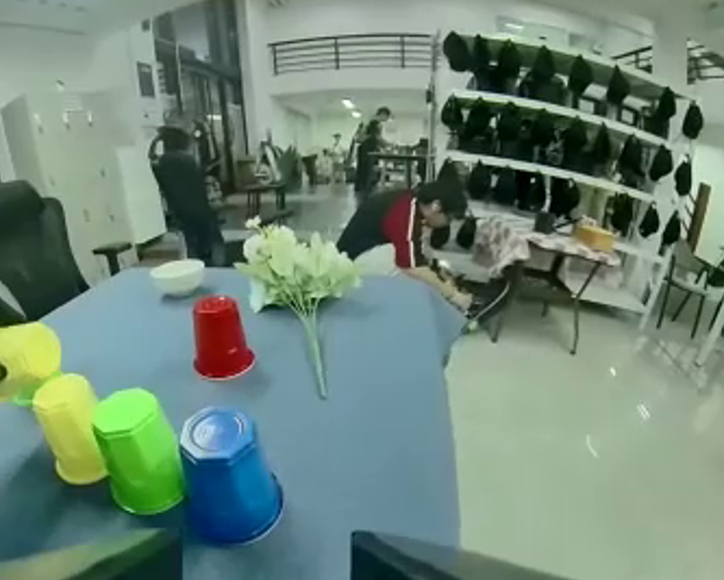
Operator: How far does the surface at (564, 261) lie from the point of view of this shot? In feet, please.
Robot: 7.4 feet.
Operator: Tell me the distance from the viewpoint to the surface at (272, 257). In feet, please.
Robot: 1.6 feet.
Operator: Let me know how far beyond the surface at (412, 370) the surface at (77, 142) sits along the viewing direction. In feet, please.
Robot: 5.8 feet.
Operator: Which has the lower depth value, the surface at (327, 111) or the surface at (5, 348)?
Robot: The surface at (5, 348).
Operator: How far is the surface at (340, 183) from where the picture was taken? In feet, please.
Robot: 16.7 feet.
